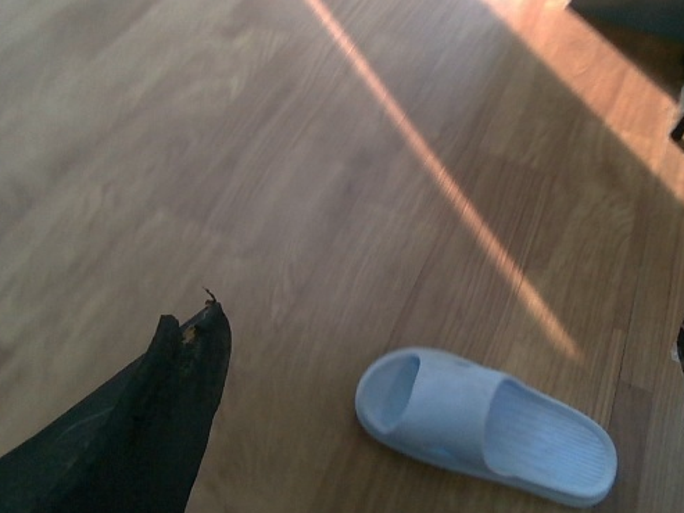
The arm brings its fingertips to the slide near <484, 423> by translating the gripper 6.4 cm to the right, 33.1 cm down and 24.1 cm forward.
